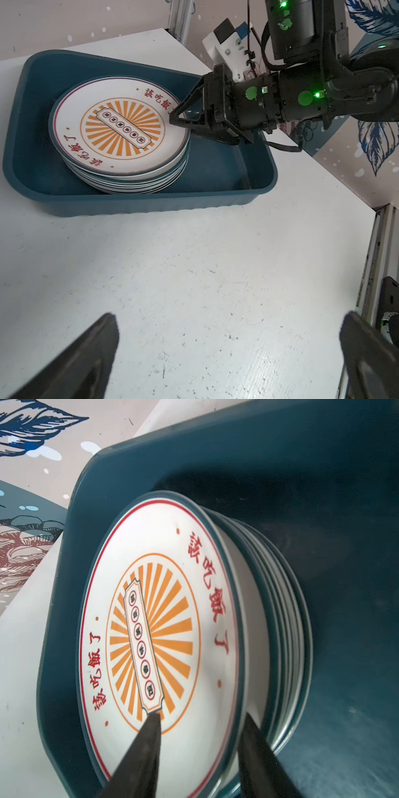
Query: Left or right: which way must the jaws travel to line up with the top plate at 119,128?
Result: Going by the photo, left.
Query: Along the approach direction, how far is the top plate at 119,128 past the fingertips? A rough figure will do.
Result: 28 centimeters forward.
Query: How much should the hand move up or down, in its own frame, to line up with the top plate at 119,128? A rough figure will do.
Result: Jog 1 centimeter up.
